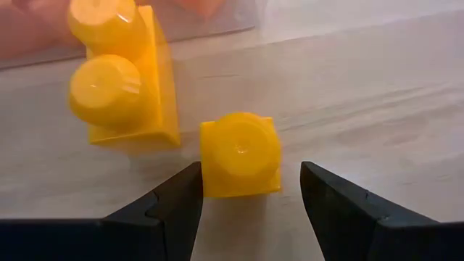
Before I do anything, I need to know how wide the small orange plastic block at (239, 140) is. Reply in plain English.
For the small orange plastic block at (239, 140), the width is 0.031 metres.
